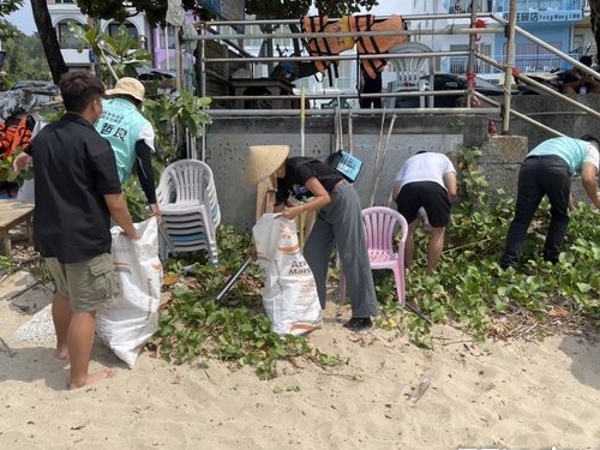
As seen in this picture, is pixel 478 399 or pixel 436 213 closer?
pixel 478 399

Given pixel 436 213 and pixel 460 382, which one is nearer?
pixel 460 382

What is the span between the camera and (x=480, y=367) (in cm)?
379

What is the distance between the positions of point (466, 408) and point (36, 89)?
28.3 feet

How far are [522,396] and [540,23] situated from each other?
32.2m

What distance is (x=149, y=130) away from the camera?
13.9 feet

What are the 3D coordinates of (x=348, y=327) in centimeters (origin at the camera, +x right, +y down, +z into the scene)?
(35, 74, 425)

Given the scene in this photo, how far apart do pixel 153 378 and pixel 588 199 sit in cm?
495

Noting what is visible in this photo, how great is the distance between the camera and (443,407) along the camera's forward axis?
11.0ft

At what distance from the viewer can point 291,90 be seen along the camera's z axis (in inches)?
314

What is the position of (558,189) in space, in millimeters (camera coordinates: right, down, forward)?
(2130, -296, 4760)

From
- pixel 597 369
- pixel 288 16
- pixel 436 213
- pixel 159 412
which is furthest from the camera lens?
pixel 288 16

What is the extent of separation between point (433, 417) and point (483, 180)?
112 inches

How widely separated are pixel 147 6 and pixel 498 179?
748 centimetres

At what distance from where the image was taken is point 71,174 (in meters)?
3.12

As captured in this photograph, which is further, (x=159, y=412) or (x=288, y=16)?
(x=288, y=16)

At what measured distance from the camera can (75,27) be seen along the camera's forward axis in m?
5.30

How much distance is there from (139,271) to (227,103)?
169 inches

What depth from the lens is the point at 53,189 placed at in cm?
313

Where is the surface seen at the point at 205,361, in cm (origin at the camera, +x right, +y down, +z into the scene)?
(-60, 87, 377)

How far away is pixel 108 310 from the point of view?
370 cm

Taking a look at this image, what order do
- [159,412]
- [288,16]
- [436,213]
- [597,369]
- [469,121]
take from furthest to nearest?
[288,16]
[469,121]
[436,213]
[597,369]
[159,412]

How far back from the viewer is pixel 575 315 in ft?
14.5
